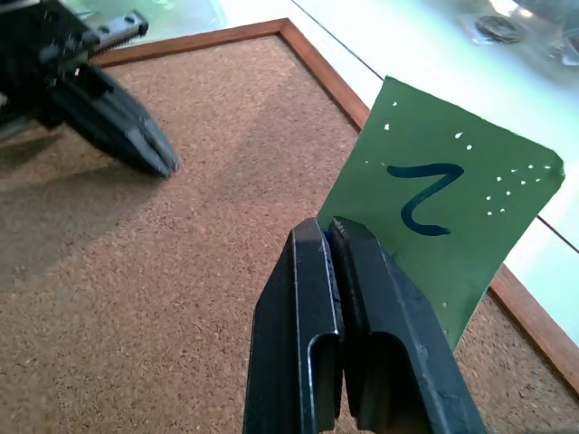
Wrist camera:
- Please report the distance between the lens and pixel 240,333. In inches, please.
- Estimated at 6.5 in.
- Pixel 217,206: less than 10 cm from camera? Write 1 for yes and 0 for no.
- 0
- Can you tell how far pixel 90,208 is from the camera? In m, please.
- Roughly 0.196 m from the viewpoint.
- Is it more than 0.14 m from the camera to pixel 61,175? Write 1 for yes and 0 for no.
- 1
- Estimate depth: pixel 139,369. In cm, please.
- Depth: 15.3 cm.
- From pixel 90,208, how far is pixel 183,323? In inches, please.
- It's about 3.4 in.
